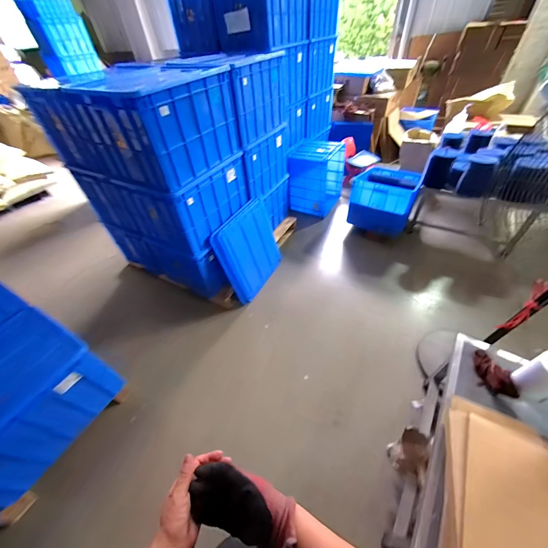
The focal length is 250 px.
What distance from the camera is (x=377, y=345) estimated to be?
5.877ft

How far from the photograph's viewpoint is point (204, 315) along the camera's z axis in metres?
1.782

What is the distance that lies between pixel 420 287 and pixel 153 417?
207.8 cm

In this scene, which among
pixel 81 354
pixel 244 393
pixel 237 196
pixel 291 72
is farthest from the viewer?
pixel 291 72

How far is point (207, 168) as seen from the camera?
1.329 metres

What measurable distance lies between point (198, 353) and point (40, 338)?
826 mm

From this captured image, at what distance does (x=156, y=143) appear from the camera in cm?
103.9

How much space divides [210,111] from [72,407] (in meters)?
1.517

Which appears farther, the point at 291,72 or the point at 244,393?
the point at 291,72

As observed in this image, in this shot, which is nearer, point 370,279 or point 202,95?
point 202,95

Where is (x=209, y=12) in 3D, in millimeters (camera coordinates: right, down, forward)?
(-473, -1931, 1851)

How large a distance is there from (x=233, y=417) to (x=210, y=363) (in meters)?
0.430

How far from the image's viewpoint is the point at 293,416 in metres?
1.851

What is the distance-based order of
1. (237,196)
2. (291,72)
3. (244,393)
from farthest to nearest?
1. (291,72)
2. (244,393)
3. (237,196)

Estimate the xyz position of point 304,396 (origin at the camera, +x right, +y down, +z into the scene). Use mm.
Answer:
(230, 918, 1886)

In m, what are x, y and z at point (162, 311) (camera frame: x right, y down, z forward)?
(-0.750, 0.251, 1.689)

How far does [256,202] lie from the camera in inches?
69.18

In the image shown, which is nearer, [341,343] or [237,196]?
[237,196]

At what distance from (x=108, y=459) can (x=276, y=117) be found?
91.07 inches

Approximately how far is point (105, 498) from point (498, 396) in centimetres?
186.3

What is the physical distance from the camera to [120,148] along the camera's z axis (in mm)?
1187

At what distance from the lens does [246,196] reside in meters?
1.710

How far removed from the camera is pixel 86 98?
1.060 meters
